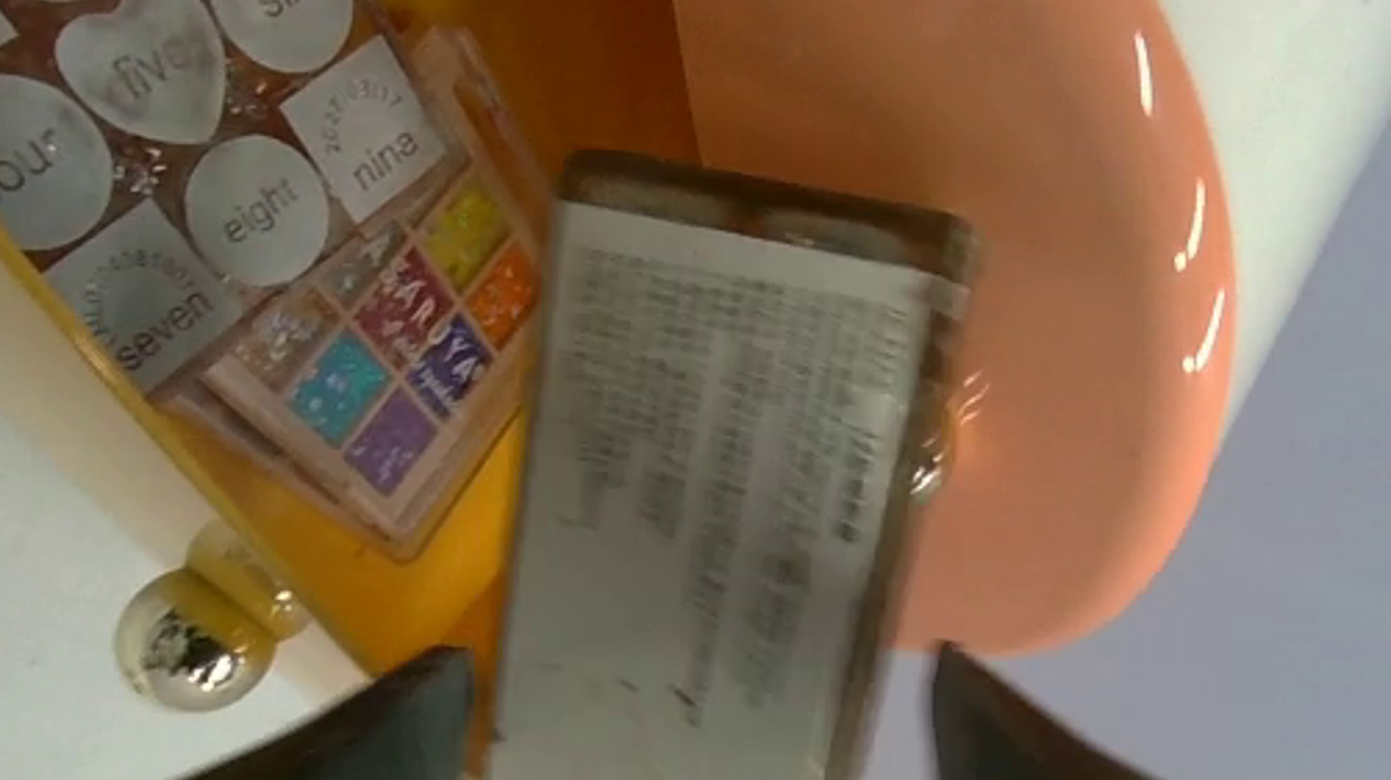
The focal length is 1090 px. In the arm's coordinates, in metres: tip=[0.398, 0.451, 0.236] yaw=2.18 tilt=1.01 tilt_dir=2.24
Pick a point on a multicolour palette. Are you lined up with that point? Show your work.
Multicolour palette: at (376, 367)
Spot straight below the gripper: (696, 664)
Gap right in the picture ~ 0.025 m, after correcting for the viewing angle (in raw pixels, the point is left of the landing spot)
Gap up in the picture ~ -0.003 m
Picture right, in the arm's axes = (cos(yaw), sin(yaw)) = (cos(2.18), sin(2.18)) = (-0.572, 0.820)
Picture up, in the arm's axes = (-sin(yaw), cos(yaw)) = (-0.820, -0.572)
Move = gap right * picture right + gap up * picture up = 0.025 * (-0.572, 0.820) + (-0.003) * (-0.820, -0.572) = (-0.012, 0.022) m
Target = tip + move = (0.398, 0.451) + (-0.012, 0.022) = (0.386, 0.473) m
Distance to move = sqrt((-0.012)**2 + 0.022**2) = 0.025 m
Lined up (within 0.02 m)? 0.025 >= 0.02, so no
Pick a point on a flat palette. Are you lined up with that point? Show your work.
Flat palette: at (714, 556)
Spot straight below the gripper: (696, 664)
Gap right in the picture ~ 0.001 m
Gap up in the picture ~ 0.024 m
Picture right, in the arm's axes = (cos(yaw), sin(yaw)) = (cos(2.18), sin(2.18)) = (-0.572, 0.820)
Picture up, in the arm's axes = (-sin(yaw), cos(yaw)) = (-0.820, -0.572)
Move = gap right * picture right + gap up * picture up = 0.001 * (-0.572, 0.820) + 0.024 * (-0.820, -0.572) = (-0.020, -0.013) m
Target = tip + move = (0.398, 0.451) + (-0.020, -0.013) = (0.378, 0.438) m
Distance to move = sqrt((-0.020)**2 + (-0.013)**2) = 0.024 m
Lined up (within 0.02 m)? 0.024 >= 0.02, so no
